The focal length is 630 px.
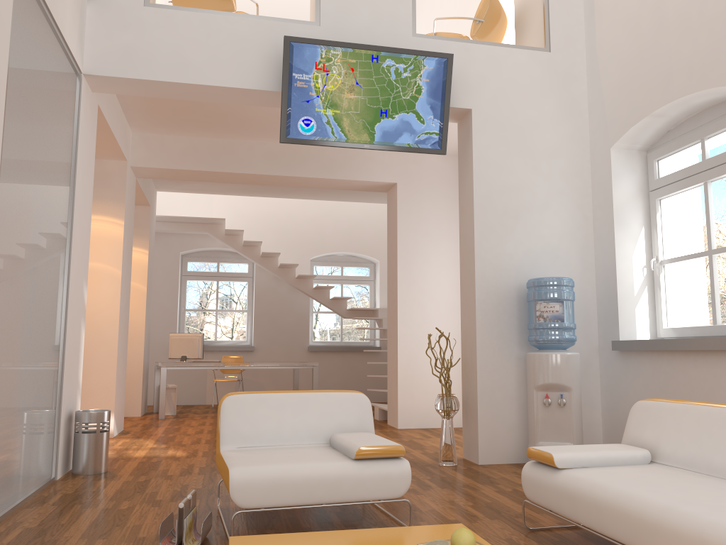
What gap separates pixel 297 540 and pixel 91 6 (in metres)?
4.33

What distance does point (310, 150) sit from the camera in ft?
25.1

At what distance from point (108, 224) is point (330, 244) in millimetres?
5220

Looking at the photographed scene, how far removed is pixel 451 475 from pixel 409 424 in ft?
9.47

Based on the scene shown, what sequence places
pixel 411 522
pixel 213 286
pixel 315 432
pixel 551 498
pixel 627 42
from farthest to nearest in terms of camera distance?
1. pixel 213 286
2. pixel 627 42
3. pixel 315 432
4. pixel 411 522
5. pixel 551 498

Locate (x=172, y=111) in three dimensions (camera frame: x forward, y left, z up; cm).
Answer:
(657, 199, 169)

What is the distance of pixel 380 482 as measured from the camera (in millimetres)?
3134

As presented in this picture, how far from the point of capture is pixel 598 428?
5331 millimetres

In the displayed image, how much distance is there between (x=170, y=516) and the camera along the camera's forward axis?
9.91ft

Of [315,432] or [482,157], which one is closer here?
[315,432]

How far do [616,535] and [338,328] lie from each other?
36.8 feet

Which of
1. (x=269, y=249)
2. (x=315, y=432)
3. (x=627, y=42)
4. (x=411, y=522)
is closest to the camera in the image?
(x=411, y=522)

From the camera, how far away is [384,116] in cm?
513

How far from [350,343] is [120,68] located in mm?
7686

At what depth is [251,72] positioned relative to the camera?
16.6ft

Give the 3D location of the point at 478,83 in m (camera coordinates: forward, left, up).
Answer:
(5.49, -1.01, 1.65)

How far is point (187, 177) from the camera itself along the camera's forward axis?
7.60 metres

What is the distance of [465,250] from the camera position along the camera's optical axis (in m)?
5.50

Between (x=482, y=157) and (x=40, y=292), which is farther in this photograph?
(x=482, y=157)

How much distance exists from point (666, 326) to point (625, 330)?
317 millimetres

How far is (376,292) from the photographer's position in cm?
1196

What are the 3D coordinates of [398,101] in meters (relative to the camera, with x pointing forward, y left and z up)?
(5.13, -0.29, 1.39)
